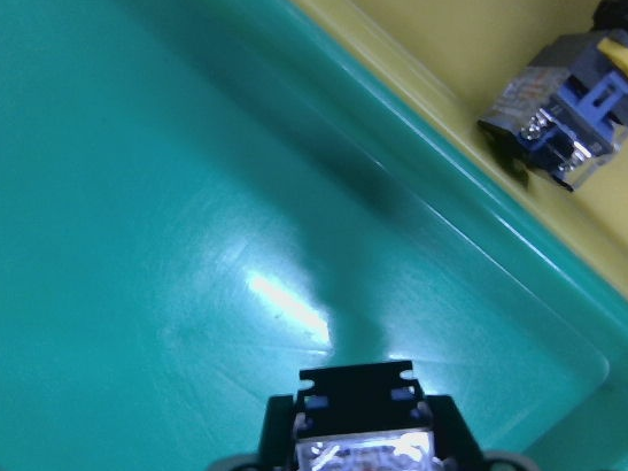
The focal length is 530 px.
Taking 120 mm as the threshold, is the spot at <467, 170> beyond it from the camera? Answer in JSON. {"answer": true}
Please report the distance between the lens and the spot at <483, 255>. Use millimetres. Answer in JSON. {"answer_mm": 199}
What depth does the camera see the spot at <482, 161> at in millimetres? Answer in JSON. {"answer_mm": 166}
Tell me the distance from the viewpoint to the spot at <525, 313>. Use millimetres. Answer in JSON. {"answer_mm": 207}
